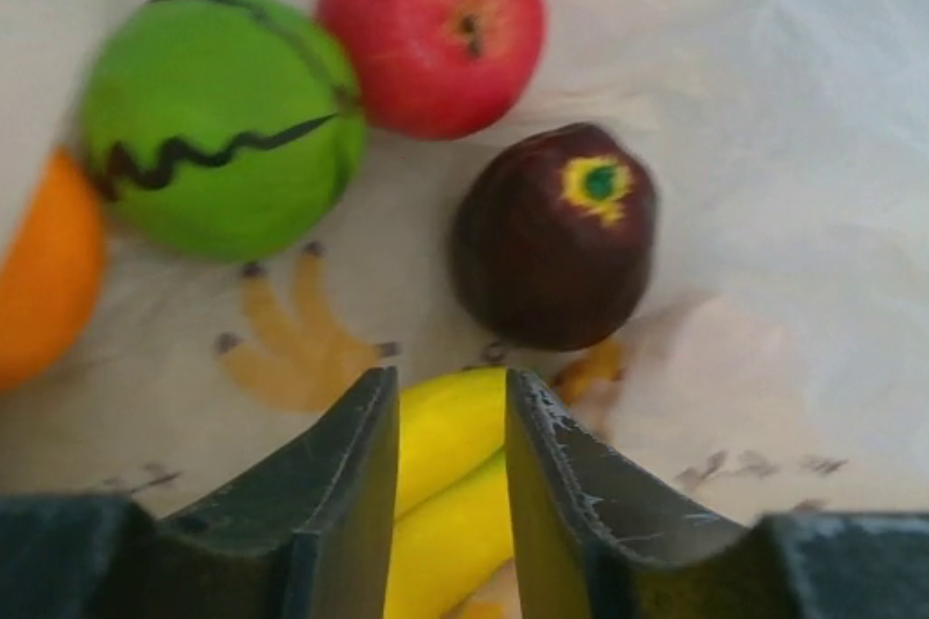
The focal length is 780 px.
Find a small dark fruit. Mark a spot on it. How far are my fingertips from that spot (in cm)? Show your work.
Where the fingertips would meet: pixel (452, 392), depth ~ 14.8 cm
Small dark fruit: pixel (551, 243), depth ~ 23.9 cm
Forward = object depth - fingertip depth = 23.9 - 14.8 = 9.1 cm
Right of the fingertips ~ 2.9 cm
Down from the fingertips ~ -2.9 cm
Distance = sqrt(forward**2 + right**2 + down**2) = sqrt(9.1**2 + 2.9**2 + (-2.9)**2) = 10.0 cm
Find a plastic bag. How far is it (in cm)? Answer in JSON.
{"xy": [879, 0], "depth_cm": 44.2}
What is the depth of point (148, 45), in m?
0.197
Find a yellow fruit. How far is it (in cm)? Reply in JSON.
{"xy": [450, 544], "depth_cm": 22.6}
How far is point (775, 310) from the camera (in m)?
0.361
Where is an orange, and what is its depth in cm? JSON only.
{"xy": [42, 296], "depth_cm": 19.4}
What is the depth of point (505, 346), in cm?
29.3
